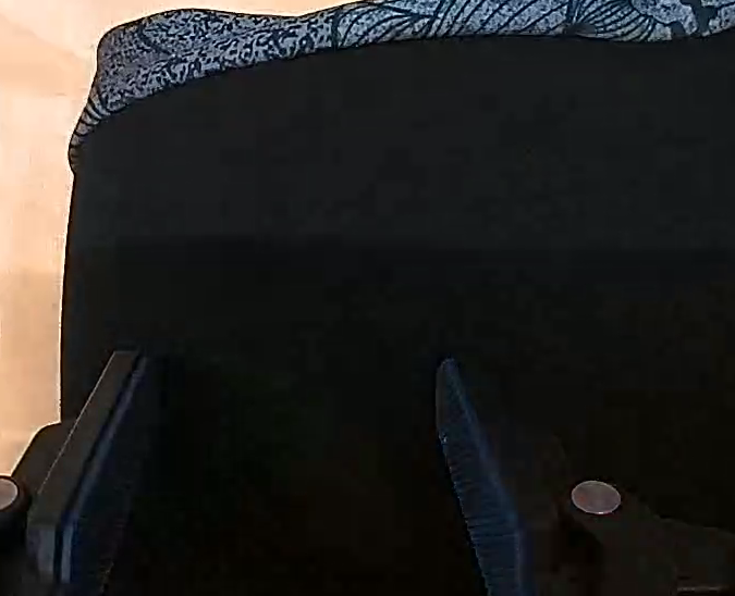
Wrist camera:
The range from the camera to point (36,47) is 18.9 centimeters.
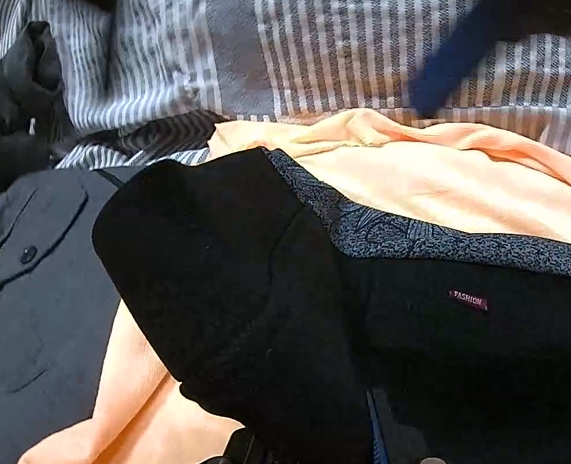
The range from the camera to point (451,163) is 26.6 centimeters.
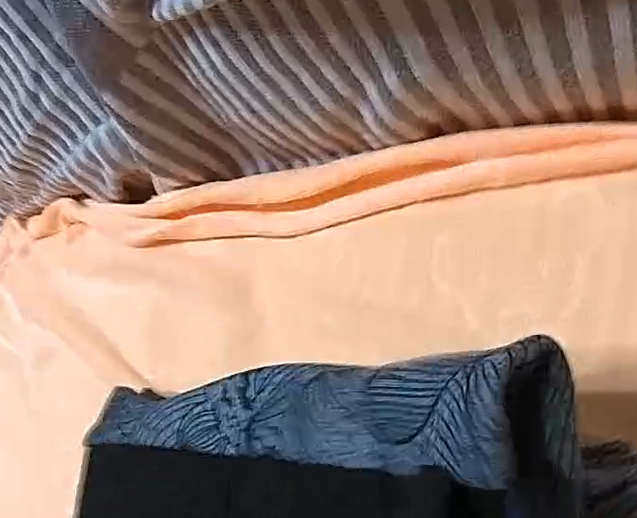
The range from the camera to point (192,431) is 20.2 centimeters.
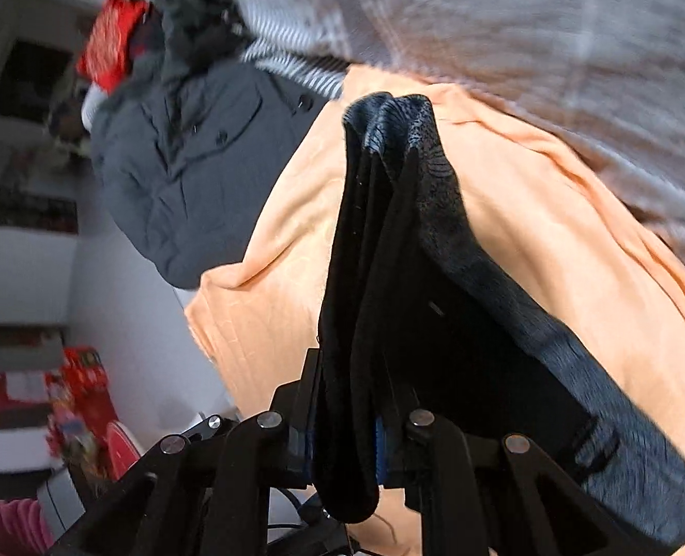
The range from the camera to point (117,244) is 187.6 centimeters.
